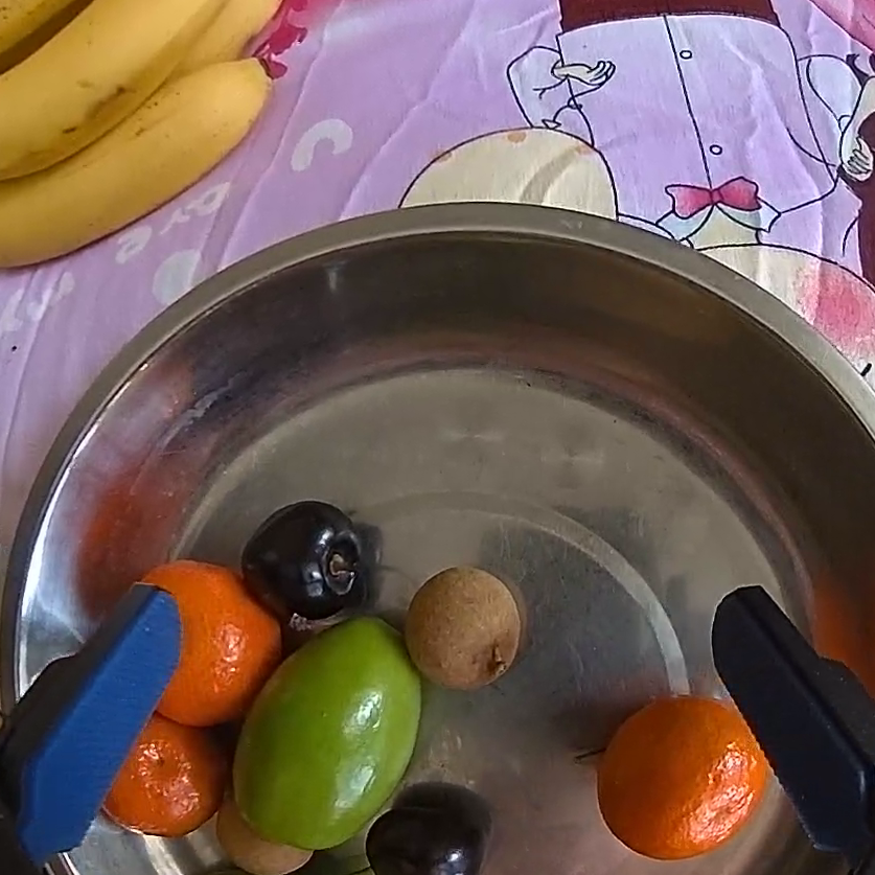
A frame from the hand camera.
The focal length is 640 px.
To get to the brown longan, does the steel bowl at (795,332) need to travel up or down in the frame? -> down
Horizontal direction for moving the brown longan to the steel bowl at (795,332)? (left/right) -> right
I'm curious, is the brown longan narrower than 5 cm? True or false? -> true
